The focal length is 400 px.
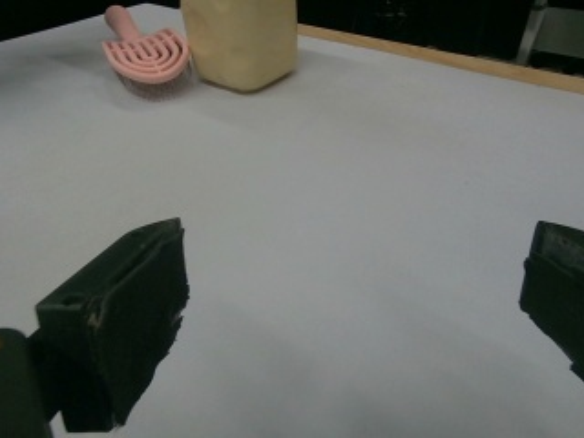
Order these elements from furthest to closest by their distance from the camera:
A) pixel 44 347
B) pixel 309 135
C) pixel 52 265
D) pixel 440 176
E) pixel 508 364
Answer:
pixel 309 135
pixel 440 176
pixel 52 265
pixel 508 364
pixel 44 347

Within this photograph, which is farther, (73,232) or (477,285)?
(73,232)

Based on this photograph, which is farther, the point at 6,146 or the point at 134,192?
the point at 6,146

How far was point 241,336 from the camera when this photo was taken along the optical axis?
0.18 m

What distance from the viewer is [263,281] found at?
20.0 centimetres

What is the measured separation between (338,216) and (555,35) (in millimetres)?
1596

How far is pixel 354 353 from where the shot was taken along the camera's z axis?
167 millimetres

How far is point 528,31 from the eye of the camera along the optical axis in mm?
1392

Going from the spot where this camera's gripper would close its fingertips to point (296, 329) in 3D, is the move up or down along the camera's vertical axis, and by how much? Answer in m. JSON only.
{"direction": "down", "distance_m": 0.043}

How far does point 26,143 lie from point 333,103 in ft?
0.82

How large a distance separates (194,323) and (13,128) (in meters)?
0.28

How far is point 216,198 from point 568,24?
1.61 m

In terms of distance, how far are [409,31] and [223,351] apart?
2.03 metres

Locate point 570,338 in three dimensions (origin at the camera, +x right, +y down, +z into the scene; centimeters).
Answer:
(5.3, 2.3, 7.3)

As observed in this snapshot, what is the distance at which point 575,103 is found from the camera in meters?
0.32

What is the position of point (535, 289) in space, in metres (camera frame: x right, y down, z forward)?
(0.052, 0.015, 0.081)

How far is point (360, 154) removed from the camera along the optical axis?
0.28 metres

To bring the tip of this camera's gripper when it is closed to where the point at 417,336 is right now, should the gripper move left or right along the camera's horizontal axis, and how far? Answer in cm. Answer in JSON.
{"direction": "right", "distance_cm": 4.0}

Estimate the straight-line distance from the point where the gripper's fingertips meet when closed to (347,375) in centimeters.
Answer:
7.5

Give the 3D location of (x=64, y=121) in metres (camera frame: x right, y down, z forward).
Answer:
(-0.194, -0.084, 0.349)

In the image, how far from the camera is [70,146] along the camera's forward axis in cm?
31.4

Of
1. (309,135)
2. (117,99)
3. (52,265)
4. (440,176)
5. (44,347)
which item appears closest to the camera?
(44,347)

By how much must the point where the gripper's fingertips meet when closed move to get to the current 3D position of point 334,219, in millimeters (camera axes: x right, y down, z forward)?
(10, -6, 119)

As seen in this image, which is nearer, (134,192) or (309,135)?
(134,192)

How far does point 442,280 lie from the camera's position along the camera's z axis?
0.632 feet

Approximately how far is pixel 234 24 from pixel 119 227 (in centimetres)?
19.1

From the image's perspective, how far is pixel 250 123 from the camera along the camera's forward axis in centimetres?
32.6
